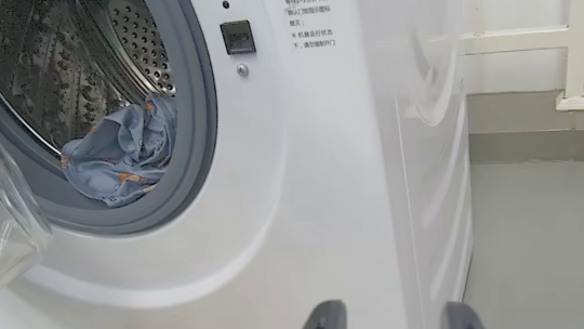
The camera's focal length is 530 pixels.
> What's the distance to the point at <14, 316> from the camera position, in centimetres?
Depth: 62.9 cm.
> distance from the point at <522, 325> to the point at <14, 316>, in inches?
About 24.2 in, straight-line.
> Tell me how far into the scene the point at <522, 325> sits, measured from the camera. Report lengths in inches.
It's 25.3 in away.
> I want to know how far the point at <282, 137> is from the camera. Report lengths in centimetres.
The point at <282, 137> sits about 40.3 cm away.
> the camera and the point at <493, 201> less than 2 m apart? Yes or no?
yes
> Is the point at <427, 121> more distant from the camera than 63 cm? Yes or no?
no
